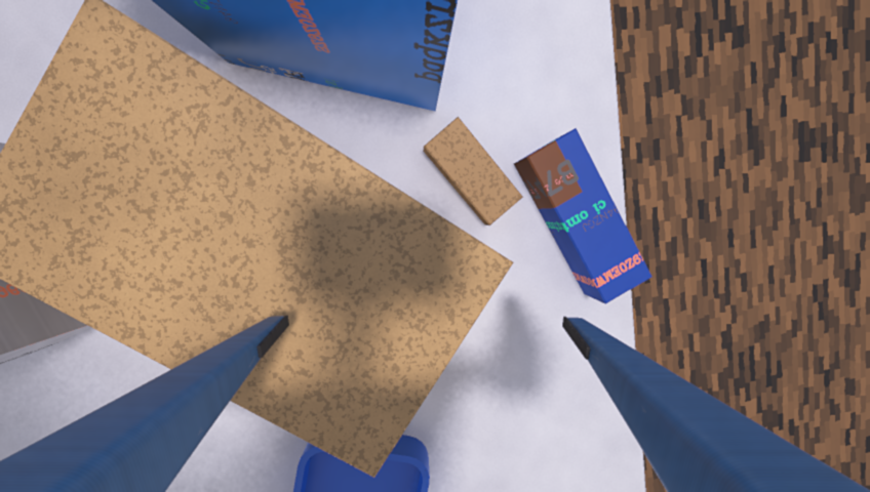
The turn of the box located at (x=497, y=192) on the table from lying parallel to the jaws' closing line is 49°.
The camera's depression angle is 84°.
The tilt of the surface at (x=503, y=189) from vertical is 90°.
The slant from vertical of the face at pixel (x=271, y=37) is 0°.
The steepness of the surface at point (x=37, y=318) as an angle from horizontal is 90°.
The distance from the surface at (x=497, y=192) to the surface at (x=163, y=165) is 14.7 cm.
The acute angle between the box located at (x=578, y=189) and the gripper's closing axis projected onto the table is 60°.
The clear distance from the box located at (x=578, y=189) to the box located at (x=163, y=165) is 3.9 cm.
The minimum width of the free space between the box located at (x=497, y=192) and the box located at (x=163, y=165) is 1.2 cm.
